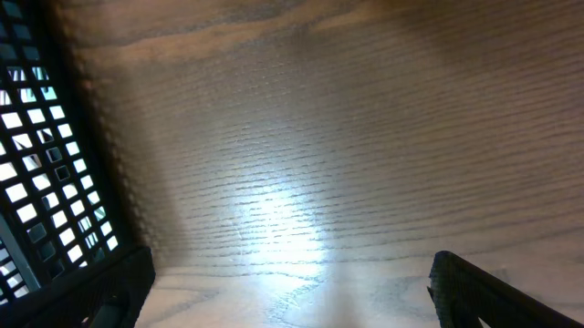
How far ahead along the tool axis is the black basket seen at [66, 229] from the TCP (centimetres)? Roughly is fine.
7 cm.
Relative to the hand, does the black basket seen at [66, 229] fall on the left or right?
Left.
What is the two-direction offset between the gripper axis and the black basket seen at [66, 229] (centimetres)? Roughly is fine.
Left: 14 cm, down: 4 cm.
